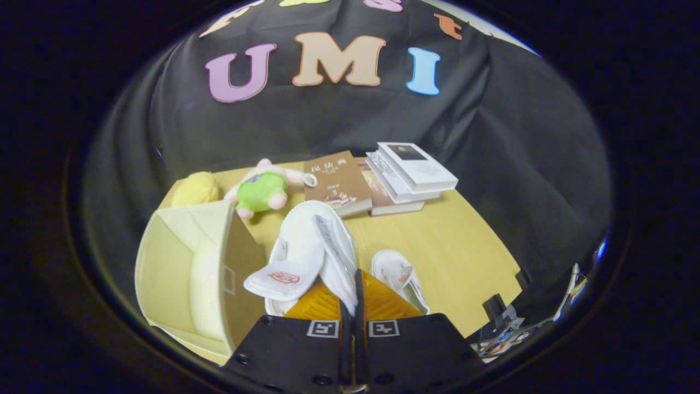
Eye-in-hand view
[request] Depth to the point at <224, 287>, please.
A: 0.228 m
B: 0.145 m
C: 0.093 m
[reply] B
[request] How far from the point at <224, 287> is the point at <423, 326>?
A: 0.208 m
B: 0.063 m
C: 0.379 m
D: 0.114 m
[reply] A
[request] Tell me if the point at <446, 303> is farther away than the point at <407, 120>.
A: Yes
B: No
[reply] B
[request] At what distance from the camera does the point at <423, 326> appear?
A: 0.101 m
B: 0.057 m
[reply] B
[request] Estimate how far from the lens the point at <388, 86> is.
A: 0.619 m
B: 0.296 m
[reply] A
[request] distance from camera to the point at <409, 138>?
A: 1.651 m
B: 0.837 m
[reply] B
